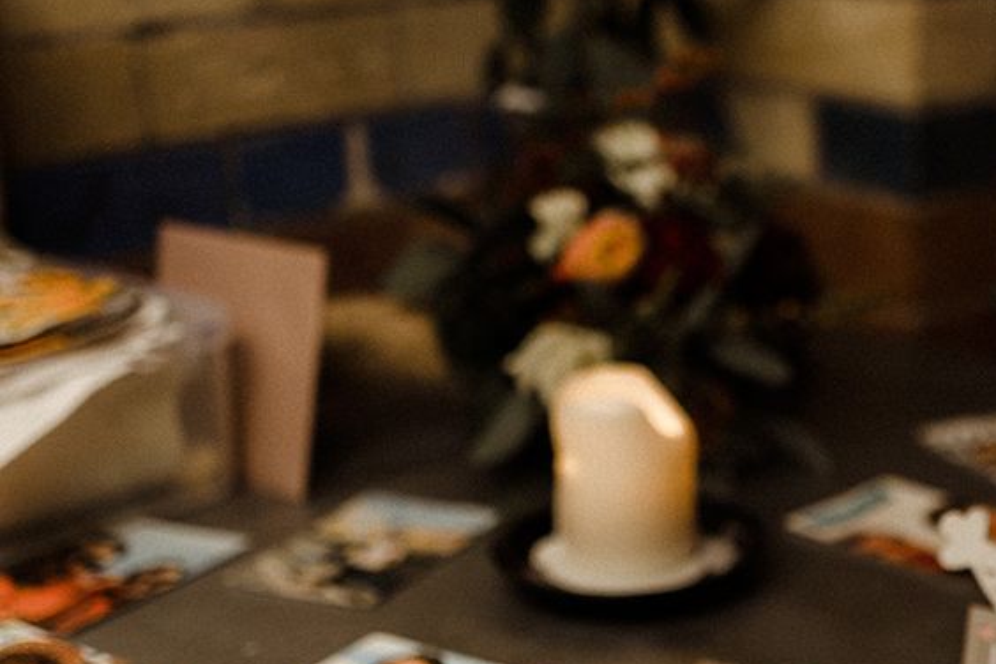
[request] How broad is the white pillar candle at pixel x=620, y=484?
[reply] Close to 6.8 centimeters.
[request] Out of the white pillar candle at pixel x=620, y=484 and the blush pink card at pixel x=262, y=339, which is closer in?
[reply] The white pillar candle is closer.
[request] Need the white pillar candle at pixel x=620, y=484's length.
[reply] Looks like 11.0 centimeters.
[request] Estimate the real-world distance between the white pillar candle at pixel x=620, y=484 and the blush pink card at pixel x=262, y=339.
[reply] They're about 30.2 centimeters apart.
